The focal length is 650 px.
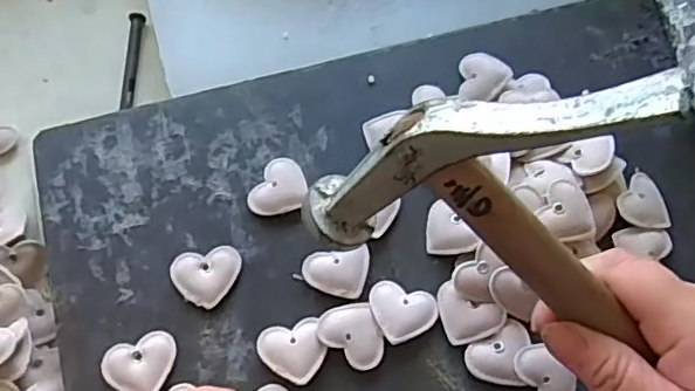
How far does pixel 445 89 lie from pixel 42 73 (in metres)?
0.248

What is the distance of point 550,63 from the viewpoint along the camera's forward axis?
1.254 ft

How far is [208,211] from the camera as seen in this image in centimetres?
34.7

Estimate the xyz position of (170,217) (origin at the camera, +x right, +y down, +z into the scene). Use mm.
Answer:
(-93, 11, 345)

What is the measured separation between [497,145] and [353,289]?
0.475ft

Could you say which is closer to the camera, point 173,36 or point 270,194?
point 270,194

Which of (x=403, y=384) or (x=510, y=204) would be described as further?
(x=403, y=384)

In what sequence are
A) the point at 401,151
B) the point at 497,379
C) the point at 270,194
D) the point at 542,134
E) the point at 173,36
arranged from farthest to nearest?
the point at 173,36 → the point at 270,194 → the point at 497,379 → the point at 401,151 → the point at 542,134

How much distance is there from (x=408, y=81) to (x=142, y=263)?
0.586ft

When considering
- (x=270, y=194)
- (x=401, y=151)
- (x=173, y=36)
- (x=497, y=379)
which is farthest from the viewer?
(x=173, y=36)

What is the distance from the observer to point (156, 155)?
14.10 inches

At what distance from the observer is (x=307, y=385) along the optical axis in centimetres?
31.1

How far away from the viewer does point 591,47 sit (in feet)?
1.285

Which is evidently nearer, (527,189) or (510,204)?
(510,204)

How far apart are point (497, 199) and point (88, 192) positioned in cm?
22.4

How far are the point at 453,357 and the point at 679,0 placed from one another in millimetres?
258

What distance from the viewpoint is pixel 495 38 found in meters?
0.391

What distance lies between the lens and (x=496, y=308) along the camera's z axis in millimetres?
323

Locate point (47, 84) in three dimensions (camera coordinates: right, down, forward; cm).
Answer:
(-18.5, -6.8, 40.3)

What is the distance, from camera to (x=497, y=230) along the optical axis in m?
0.238

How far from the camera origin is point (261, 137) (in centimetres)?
36.4

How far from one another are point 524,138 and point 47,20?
343mm

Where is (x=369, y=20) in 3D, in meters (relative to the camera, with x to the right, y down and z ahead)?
(0.013, -0.107, 0.398)
